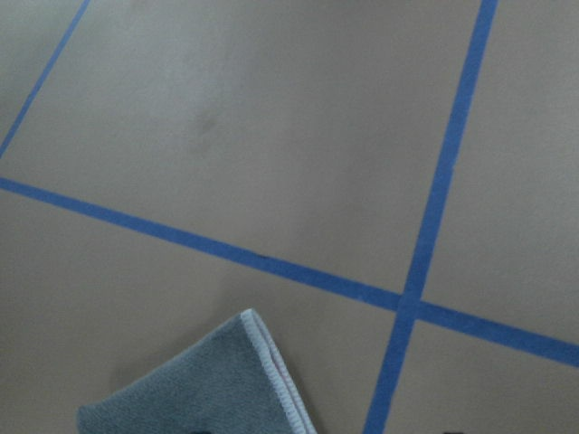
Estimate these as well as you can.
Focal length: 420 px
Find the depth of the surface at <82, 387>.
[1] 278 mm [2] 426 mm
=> [1]
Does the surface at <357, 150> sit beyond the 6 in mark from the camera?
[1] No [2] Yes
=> [2]
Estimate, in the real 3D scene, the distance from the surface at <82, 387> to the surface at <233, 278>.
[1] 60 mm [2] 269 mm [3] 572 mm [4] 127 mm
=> [4]
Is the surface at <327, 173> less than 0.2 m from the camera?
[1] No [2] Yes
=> [1]
